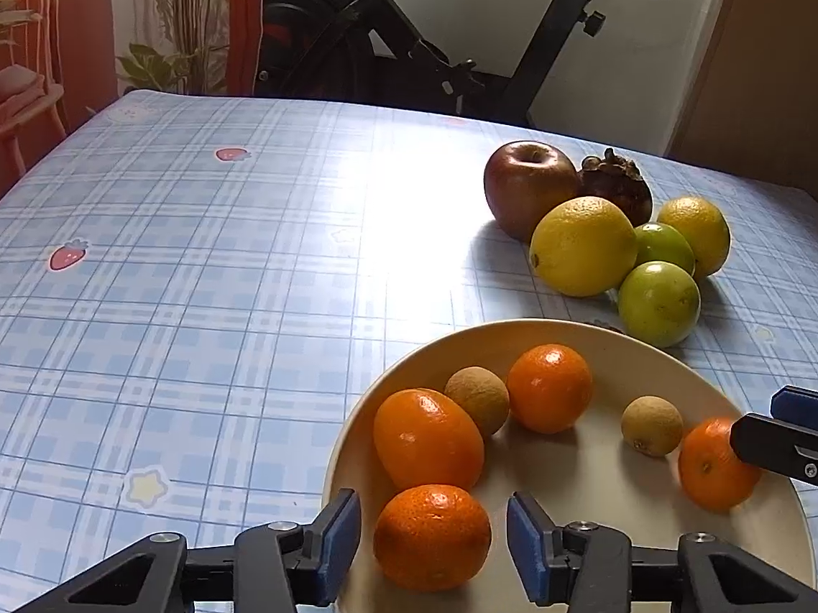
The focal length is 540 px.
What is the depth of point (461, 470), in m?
0.176
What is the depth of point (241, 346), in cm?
24.1
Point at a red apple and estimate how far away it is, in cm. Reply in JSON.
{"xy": [527, 177], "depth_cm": 30.1}
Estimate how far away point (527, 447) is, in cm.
22.0
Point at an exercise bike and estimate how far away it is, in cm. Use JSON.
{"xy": [324, 6], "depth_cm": 94.4}
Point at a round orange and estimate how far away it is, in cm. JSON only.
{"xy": [432, 535], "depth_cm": 14.1}
